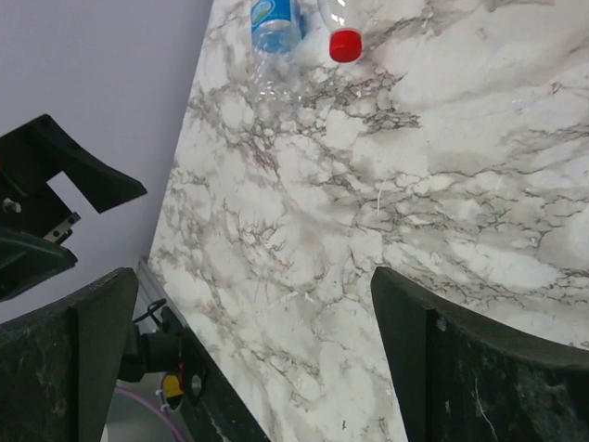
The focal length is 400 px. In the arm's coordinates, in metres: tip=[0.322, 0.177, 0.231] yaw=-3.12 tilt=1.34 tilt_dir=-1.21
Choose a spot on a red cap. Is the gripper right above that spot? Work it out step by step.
Red cap: at (344, 39)
Going straight down, the gripper lands at: (515, 301)
Gap right in the image ≈ -0.092 m
Gap up in the image ≈ 0.254 m
Image right, in the arm's axes = (cos(yaw), sin(yaw)) = (cos(-3.12), sin(-3.12)) = (-1.000, -0.022)
Image up, in the arm's axes = (-sin(yaw), cos(yaw)) = (0.022, -1.000)
Move = gap right · image right + gap up · image up = -0.092 · (-1.000, -0.022) + 0.254 · (0.022, -1.000) = (0.098, -0.252) m
Target = tip + move = (0.322, 0.177) + (0.098, -0.252) = (0.420, -0.075) m
Distance to move = √(0.098² + (-0.252)²) = 0.270 m
Lined up (within 0.02 m)? 0.270 ≥ 0.02, so no
